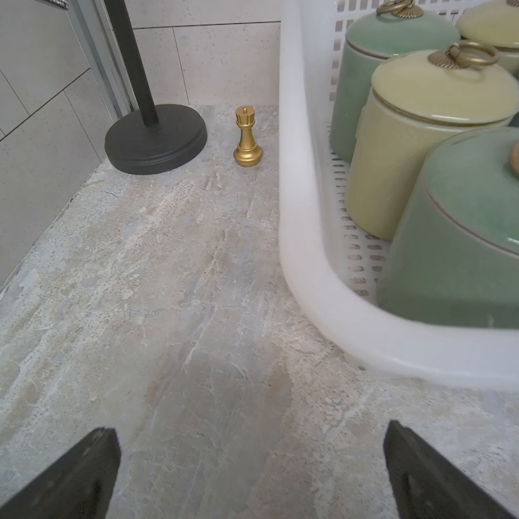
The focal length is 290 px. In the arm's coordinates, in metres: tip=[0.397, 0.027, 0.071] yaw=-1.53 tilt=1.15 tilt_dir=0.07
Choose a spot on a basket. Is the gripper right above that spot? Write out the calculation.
Basket: at (292, 203)
Spot straight below the gripper: (264, 464)
Error right in the picture ≈ 0.016 m
Error up in the picture ≈ 0.056 m
Picture right, in the arm's axes = (cos(yaw), sin(yaw)) = (cos(-1.53), sin(-1.53)) = (0.041, -0.999)
Picture up, in the arm's axes = (-sin(yaw), cos(yaw)) = (0.999, 0.041)
Move = error right × picture right + error up × picture up = 0.016 × (0.041, -0.999) + 0.056 × (0.999, 0.041) = (0.057, -0.014) m
Target = tip + move = (0.397, 0.027) + (0.057, -0.014) = (0.454, 0.013) m
Length of the move = √(0.057² + (-0.014)²) = 0.059 m
Lined up (within 0.02 m)? 0.059 ≥ 0.02, so no
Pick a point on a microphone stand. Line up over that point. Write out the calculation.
Microphone stand: at (155, 139)
Spot straight below the gripper: (264, 464)
Error right in the picture ≈ -0.107 m
Error up in the picture ≈ 0.272 m
Picture right, in the arm's axes = (cos(yaw), sin(yaw)) = (cos(-1.53), sin(-1.53)) = (0.041, -0.999)
Picture up, in the arm's axes = (-sin(yaw), cos(yaw)) = (0.999, 0.041)
Move = error right × picture right + error up × picture up = -0.107 × (0.041, -0.999) + 0.272 × (0.999, 0.041) = (0.267, 0.118) m
Target = tip + move = (0.397, 0.027) + (0.267, 0.118) = (0.664, 0.145) m
Length of the move = √(0.267² + 0.118²) = 0.292 m
Lined up already (within 0.02 m)? 0.292 ≥ 0.02, so no
